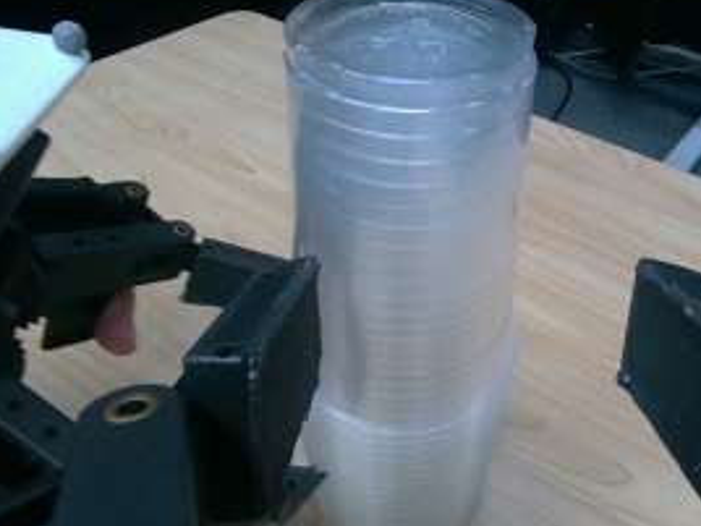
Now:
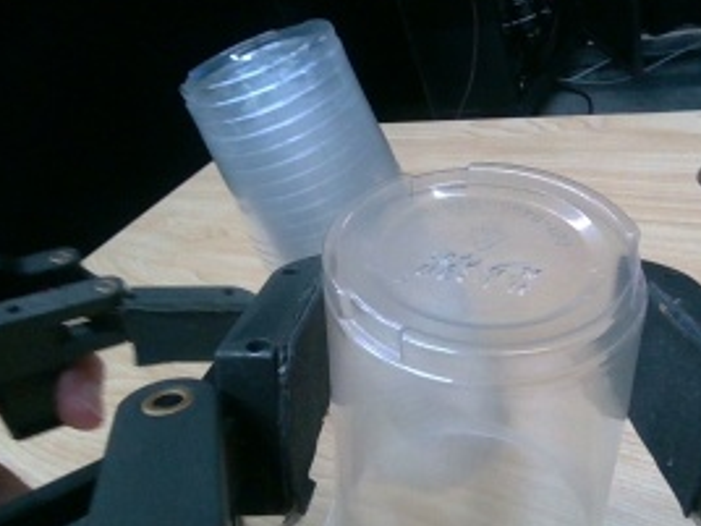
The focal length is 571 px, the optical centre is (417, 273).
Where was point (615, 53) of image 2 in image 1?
[611, 48]
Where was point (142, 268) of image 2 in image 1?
[70, 143]
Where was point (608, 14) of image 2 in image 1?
[619, 5]
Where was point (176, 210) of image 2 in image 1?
[126, 79]
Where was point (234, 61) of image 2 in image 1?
[380, 53]
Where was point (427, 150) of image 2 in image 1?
hidden
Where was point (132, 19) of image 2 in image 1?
out of view
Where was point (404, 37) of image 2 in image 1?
out of view
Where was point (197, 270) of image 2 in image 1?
[142, 173]
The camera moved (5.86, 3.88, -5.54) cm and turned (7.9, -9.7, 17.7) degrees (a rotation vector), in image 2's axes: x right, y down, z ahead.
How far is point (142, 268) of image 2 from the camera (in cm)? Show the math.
Match in image 1: (70, 143)
Lens distortion: small
Without the rotation = (70, 143) rotated by (-7.9, 9.7, -17.7) degrees = (183, 317)
Shift in y = 317 - 268 = 49 px
Pixels from centre = 317 - 273 = 44 px
Depth = (focal length * move down - pixels from centre * move ahead) / shift = (571 * 3.88 - 44 * (-5.54)) / 49 = (2215.48 - (-243.76)) / 49 = 2459.24 / 49 = 50.2 cm
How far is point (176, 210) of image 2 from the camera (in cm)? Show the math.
Match in image 1: (126, 79)
Lens distortion: small
Without the rotation = (126, 79) rotated by (-7.9, 9.7, -17.7) degrees = (215, 246)
Shift in x = 215 - 176 = 39 px
Pixels from centre = 215 - 417 = -202 px
Depth = (focal length * move right - pixels from centre * move ahead) / shift = (571 * 5.86 - (-202) * (-5.54)) / 39 = (3346.06 - 1119.08) / 39 = 2226.98 / 39 = 57.1 cm
